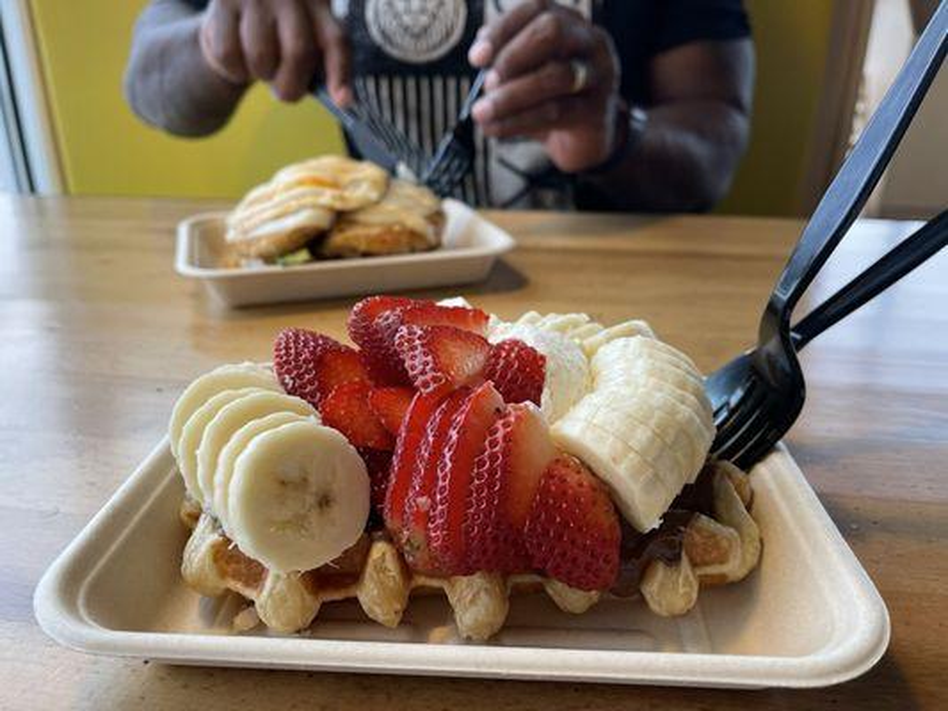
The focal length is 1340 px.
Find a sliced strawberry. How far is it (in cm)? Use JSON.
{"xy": [459, 477], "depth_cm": 31.7}
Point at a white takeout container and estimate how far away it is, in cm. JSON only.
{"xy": [539, 640], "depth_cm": 33.5}
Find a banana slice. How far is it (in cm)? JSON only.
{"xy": [297, 496], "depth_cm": 32.0}
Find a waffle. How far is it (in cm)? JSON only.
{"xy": [465, 596], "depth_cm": 32.8}
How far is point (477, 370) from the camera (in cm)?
34.8
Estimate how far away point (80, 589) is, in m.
0.317
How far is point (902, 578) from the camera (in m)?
0.367
